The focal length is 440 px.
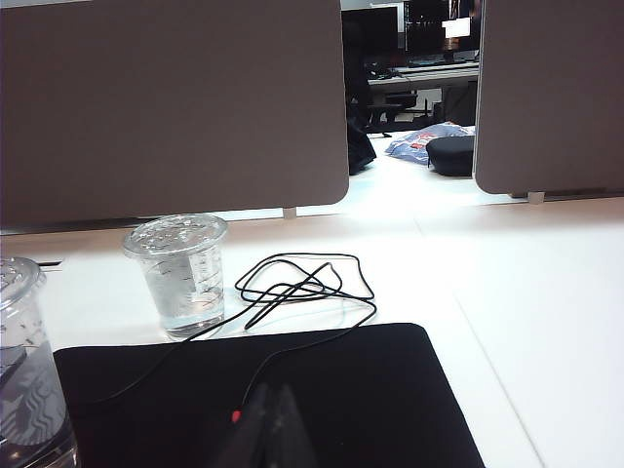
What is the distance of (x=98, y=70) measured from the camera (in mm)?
626

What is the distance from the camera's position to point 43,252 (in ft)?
2.218

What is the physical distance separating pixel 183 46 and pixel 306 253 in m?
0.329

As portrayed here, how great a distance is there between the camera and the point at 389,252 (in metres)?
0.579

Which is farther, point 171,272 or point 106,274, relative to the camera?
point 106,274

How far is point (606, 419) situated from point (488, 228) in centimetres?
35.0

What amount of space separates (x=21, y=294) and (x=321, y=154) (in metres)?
0.491

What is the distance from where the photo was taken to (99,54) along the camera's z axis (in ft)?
2.019

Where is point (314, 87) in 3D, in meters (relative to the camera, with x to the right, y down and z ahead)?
(-0.004, -0.207, 0.631)

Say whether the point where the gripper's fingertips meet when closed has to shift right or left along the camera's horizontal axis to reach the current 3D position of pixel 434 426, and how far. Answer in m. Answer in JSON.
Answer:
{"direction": "right", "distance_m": 0.089}

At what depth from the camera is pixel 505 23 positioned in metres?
0.595

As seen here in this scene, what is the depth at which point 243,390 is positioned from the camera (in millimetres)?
352

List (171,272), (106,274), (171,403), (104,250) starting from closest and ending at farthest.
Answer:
(171,403) → (171,272) → (106,274) → (104,250)

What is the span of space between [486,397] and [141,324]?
33.9 centimetres

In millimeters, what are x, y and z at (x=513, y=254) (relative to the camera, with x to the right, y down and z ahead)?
(239, 27, 545)

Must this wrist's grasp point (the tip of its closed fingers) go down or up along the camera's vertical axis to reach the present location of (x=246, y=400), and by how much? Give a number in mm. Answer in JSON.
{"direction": "down", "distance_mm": 92}

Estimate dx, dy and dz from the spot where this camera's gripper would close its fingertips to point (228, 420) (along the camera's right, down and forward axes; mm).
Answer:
(-56, 100, 228)

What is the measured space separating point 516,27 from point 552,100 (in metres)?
0.118

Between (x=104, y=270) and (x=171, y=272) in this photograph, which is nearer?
(x=171, y=272)

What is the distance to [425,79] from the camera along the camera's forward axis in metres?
2.678

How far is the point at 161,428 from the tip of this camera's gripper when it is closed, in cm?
27.0

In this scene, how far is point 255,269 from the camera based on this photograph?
1.848ft

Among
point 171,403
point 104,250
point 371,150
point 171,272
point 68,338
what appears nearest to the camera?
point 171,403

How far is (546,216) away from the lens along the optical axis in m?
0.646

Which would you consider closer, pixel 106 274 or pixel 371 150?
pixel 106 274

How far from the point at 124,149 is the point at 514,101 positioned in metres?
0.582

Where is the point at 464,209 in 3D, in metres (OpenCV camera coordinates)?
(0.232, -0.037, 0.702)
